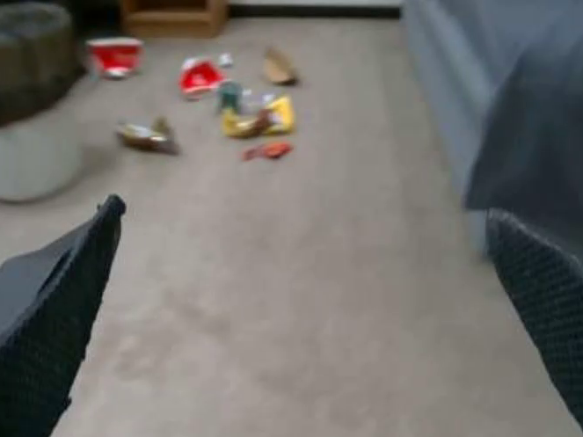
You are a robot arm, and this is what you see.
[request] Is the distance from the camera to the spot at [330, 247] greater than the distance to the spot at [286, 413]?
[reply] yes
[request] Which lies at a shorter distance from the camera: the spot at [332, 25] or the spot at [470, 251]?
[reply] the spot at [470, 251]
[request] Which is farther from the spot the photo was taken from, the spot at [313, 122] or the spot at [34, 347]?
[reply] the spot at [313, 122]
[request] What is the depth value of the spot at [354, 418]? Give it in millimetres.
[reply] about 523 millimetres
